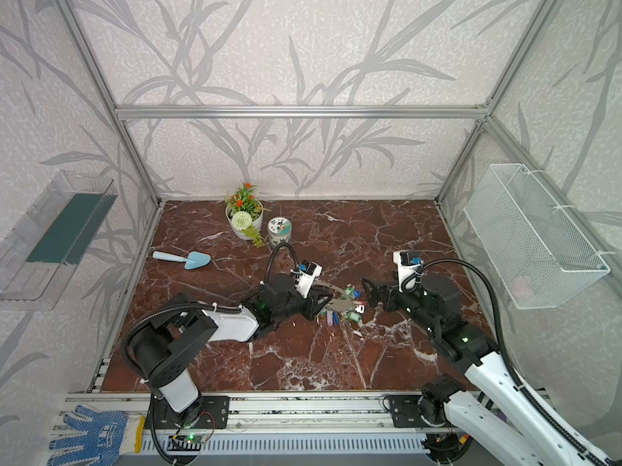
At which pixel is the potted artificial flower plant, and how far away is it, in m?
(243, 211), 0.989 m
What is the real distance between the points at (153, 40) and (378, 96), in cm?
68.6
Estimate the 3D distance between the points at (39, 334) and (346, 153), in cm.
105.5
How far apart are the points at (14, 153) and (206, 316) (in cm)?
55.7
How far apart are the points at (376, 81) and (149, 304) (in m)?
0.991
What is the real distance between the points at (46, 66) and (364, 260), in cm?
104.7
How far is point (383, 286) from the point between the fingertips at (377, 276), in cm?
9.8
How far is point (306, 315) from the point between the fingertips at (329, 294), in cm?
10.5
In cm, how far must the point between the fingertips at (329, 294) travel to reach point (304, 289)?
10.8
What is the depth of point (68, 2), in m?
0.746
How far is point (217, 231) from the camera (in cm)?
113.5
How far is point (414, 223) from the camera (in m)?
1.168
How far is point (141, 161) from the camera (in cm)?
111.1
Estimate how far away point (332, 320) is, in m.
0.891
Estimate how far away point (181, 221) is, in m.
1.175
